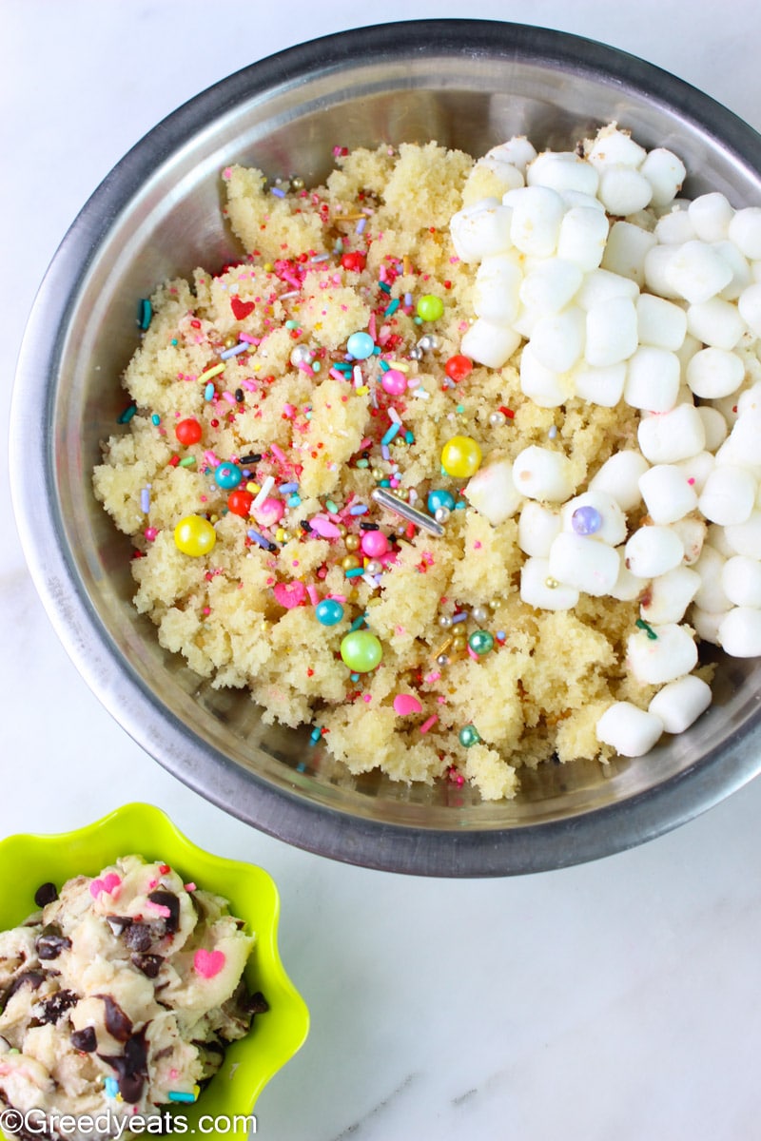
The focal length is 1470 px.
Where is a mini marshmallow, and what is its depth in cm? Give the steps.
Location: (562, 172)
Endpoints: (528, 166), (599, 179)
Size in the image = sqrt((599 - 528)**2 + (179 - 166)**2) = 72 px
True size ~ 1.4 cm
Distance from the camera = focal length * true size / size in the image = 1470 * 1.4 / 72 = 28.6 cm
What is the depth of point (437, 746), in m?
0.29
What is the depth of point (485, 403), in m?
0.29
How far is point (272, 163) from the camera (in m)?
0.30
